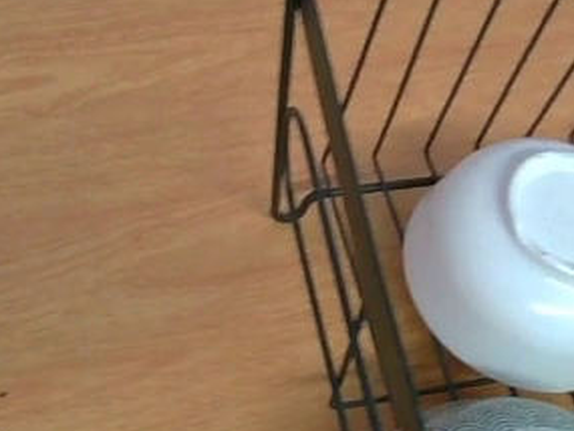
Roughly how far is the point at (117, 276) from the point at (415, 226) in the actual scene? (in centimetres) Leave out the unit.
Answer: 13.2
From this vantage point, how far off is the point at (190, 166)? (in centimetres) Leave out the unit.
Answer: 38.4
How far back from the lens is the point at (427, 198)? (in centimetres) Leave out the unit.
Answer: 33.8
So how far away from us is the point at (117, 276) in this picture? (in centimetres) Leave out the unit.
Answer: 34.9
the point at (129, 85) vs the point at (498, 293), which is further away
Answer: point at (129, 85)
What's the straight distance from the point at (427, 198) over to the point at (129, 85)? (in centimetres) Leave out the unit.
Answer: 16.7
